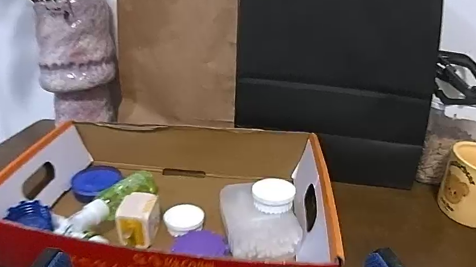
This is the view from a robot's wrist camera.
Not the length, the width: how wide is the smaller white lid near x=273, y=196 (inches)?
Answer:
roughly 1.5 inches
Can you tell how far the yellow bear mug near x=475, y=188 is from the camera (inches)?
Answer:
roughly 12.6 inches
